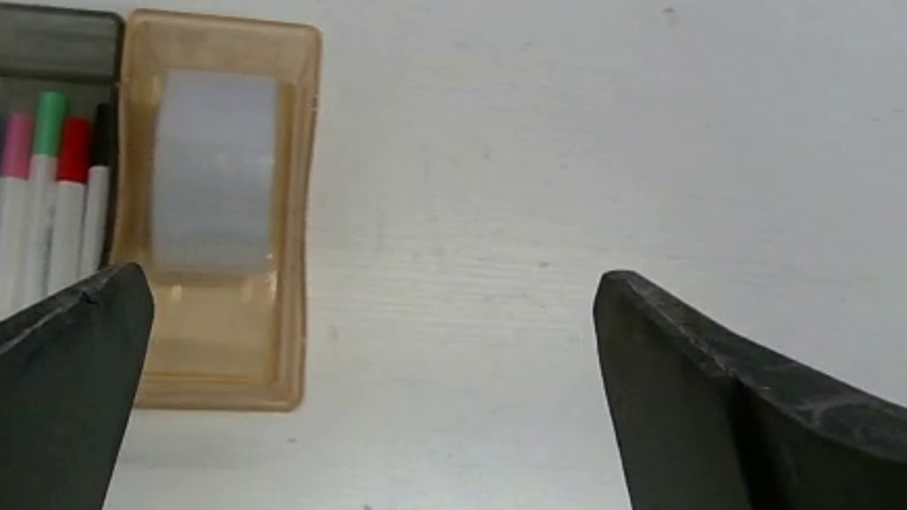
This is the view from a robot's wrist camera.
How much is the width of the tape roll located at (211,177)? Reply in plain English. The width of the tape roll located at (211,177) is 0.044 m.
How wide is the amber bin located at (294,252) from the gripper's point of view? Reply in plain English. The real width of the amber bin located at (294,252) is roughly 0.084 m.
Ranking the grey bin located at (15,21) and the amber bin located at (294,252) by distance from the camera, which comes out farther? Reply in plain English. Measured from the camera, the farther of the grey bin located at (15,21) and the amber bin located at (294,252) is the amber bin.
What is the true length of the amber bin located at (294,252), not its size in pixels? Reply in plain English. The longest visible dimension of the amber bin located at (294,252) is 0.174 m.
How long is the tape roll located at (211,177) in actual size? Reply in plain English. The real-world length of the tape roll located at (211,177) comes to approximately 0.078 m.
